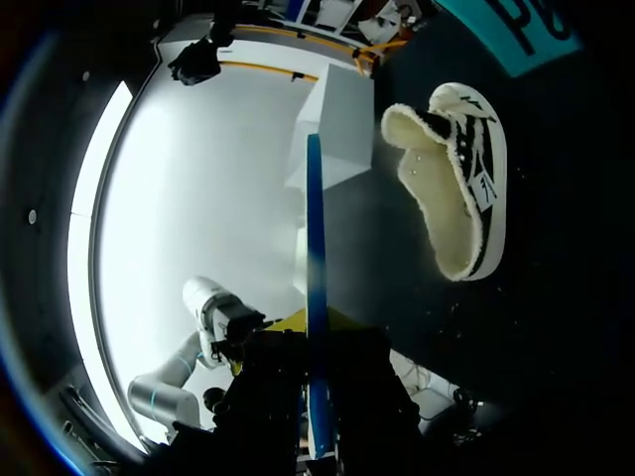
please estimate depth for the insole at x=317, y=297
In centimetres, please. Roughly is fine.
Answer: 9cm
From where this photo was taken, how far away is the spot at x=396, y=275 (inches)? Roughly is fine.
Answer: 14in
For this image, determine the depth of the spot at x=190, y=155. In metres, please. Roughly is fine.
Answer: 1.42m
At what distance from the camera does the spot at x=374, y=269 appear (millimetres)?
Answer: 414mm
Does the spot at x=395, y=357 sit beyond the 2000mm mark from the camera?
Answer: Nope
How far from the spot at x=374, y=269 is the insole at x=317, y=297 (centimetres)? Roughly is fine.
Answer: 35cm
